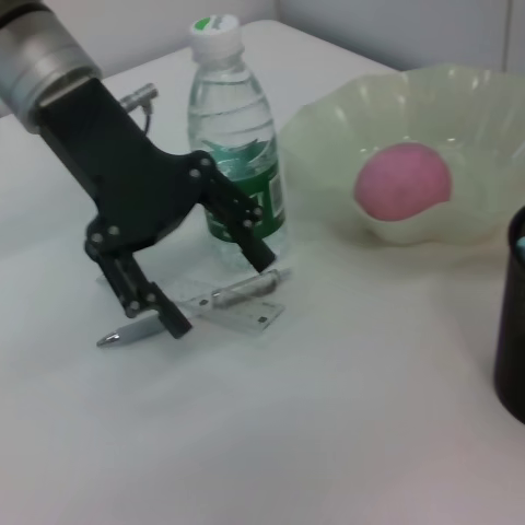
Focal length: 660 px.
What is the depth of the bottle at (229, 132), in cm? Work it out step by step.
True span ≈ 6.0 cm
Opposite edges: (188, 136), (275, 128)
Apparent span = √((275 − 188)² + (136 − 128)²) = 87 px
Distance from the camera = focal length × true span / apparent span = 660 × 6.0 / 87 = 45.5 cm
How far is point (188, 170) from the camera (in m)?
0.36
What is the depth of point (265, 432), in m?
0.39
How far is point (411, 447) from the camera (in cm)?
36.1
